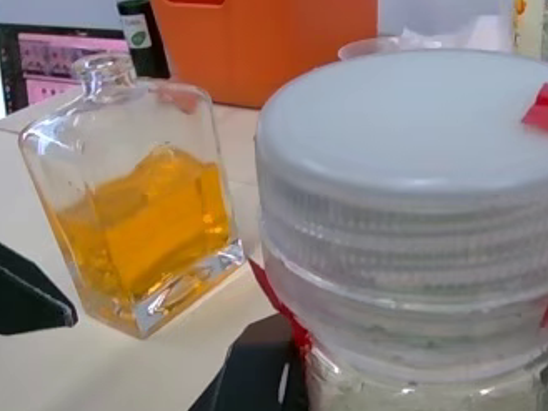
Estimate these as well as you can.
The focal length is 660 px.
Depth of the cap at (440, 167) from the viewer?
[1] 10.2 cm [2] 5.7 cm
2
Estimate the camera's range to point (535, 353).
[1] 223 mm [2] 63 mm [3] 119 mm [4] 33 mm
2
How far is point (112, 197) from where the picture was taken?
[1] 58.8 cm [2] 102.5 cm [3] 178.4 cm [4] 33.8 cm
4
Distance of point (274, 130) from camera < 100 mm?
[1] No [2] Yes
2
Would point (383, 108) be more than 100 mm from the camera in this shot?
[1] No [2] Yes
1
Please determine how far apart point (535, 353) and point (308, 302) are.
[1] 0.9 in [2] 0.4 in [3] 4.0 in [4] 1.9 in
1
